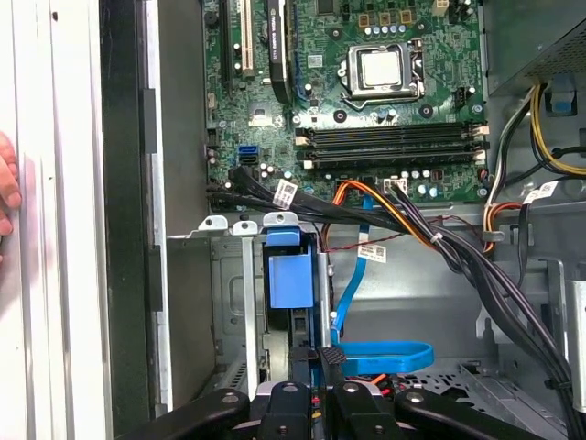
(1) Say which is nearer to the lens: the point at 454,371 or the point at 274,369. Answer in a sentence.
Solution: The point at 274,369 is in front.
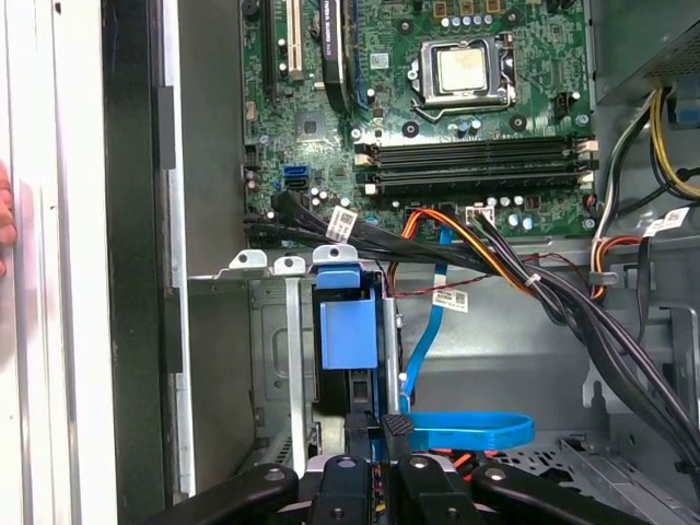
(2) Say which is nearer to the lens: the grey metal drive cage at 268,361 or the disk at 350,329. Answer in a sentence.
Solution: The disk is in front.
